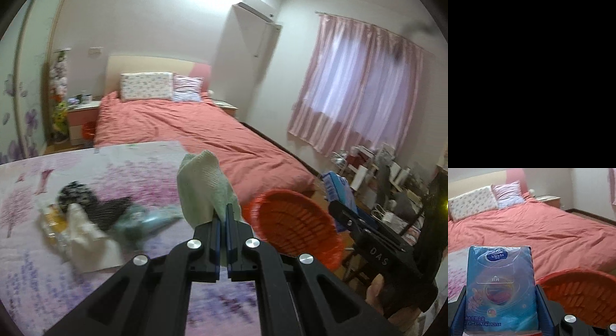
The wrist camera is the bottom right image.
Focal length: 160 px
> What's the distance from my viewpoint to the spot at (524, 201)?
222.8 cm
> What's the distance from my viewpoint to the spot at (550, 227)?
134.4 cm
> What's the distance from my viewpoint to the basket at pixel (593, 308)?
41.2 cm
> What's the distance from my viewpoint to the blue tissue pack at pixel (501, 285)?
10.1 cm
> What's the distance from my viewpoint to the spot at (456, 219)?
185.3 cm
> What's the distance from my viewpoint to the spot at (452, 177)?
190.2 cm
